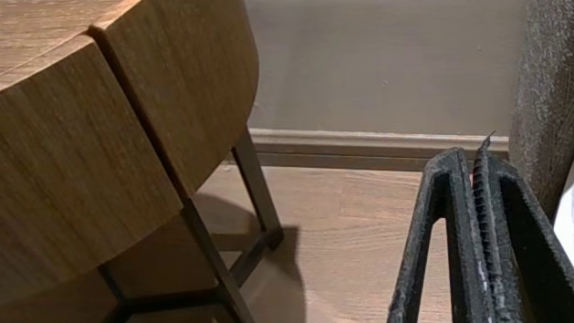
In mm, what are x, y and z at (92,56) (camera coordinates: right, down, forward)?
(-104, -58, 355)

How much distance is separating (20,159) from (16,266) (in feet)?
0.28

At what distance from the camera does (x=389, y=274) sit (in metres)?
0.91

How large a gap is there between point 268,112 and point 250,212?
0.17 m

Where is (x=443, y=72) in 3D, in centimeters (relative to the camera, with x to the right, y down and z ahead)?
(22.5, -12.8, 82.2)

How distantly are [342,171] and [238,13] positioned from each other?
2.084 feet

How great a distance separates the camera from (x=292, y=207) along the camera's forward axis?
3.438 feet

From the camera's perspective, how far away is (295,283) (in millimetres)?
950

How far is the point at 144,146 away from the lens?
1.369 feet

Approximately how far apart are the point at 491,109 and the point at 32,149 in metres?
0.64

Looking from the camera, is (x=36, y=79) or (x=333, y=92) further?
(x=333, y=92)

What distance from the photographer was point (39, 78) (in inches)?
13.43

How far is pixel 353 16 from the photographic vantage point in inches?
32.14

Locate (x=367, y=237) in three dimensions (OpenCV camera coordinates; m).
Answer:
(0.135, 0.127, 0.975)

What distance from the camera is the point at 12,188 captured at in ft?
1.21

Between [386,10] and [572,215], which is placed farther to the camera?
[386,10]

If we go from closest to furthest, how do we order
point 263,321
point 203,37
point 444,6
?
point 203,37, point 444,6, point 263,321

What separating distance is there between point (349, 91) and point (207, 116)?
51.0cm

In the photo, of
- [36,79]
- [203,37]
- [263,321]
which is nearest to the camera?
[36,79]

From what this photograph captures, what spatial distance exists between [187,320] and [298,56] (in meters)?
0.44

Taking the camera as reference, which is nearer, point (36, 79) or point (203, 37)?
point (36, 79)

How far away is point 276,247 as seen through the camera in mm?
999

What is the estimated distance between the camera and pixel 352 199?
40.76 inches
